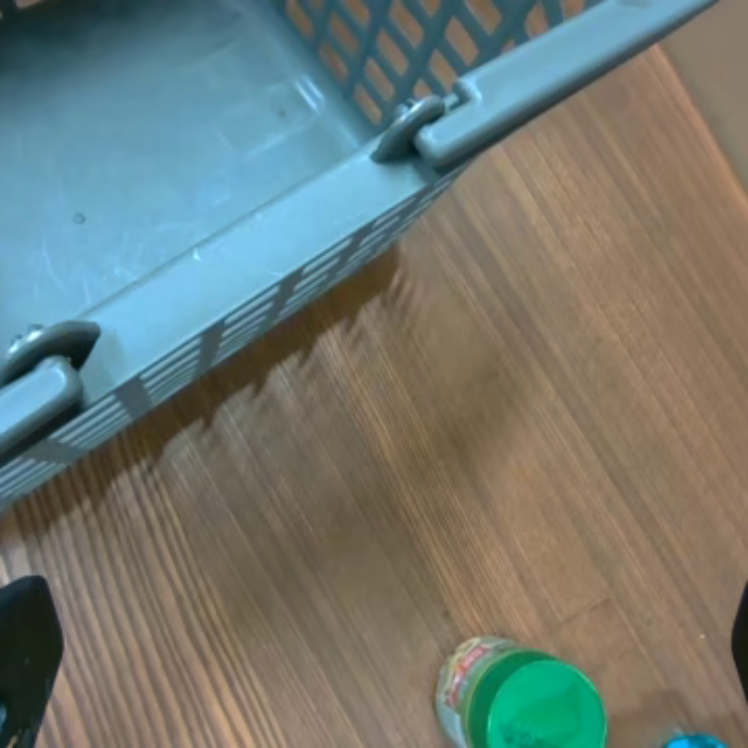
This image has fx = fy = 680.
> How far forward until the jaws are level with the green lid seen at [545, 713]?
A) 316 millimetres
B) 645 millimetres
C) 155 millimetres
C
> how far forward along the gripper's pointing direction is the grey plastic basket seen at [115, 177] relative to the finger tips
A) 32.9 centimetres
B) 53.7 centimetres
A
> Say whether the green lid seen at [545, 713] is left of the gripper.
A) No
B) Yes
A
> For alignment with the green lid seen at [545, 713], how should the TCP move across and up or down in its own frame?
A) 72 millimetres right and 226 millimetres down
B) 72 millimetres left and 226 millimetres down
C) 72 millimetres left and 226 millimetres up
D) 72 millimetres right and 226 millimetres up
A
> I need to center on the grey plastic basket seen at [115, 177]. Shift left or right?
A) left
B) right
A
